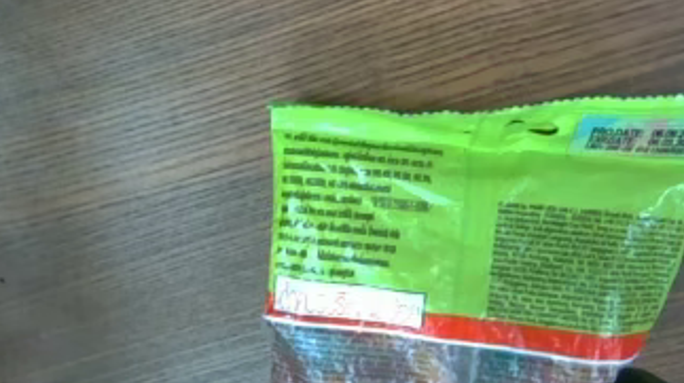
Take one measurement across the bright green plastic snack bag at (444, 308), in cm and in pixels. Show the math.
Physical span ≈ 12.3 cm
Edge pixels: (270, 297), (652, 322)
Span in pixels = √((652 - 270)² + (322 - 297)²) = 383 px
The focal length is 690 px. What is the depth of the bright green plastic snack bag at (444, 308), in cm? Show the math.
Distance from the camera = focal length × physical span / span in pixels = 690 × 12.3 / 383 = 22.2 cm
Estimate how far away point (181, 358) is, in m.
0.27
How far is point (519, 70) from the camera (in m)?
0.24
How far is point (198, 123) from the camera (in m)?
0.26
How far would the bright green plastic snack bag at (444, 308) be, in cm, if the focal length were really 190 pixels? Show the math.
Distance from the camera = focal length × physical span / span in pixels = 190 × 12.3 / 383 = 6.1 cm
